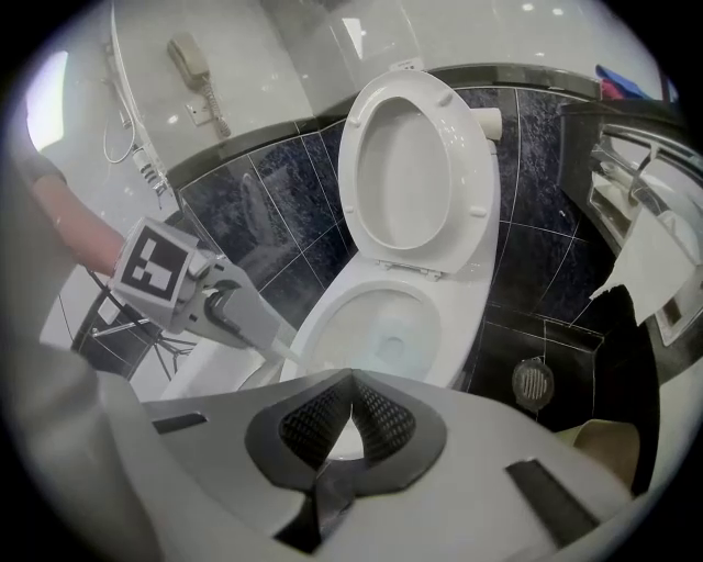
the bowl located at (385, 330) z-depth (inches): 21.2
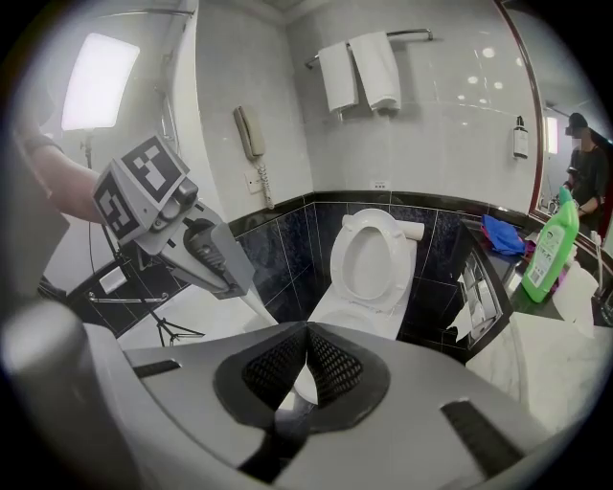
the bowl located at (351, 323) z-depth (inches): 27.4
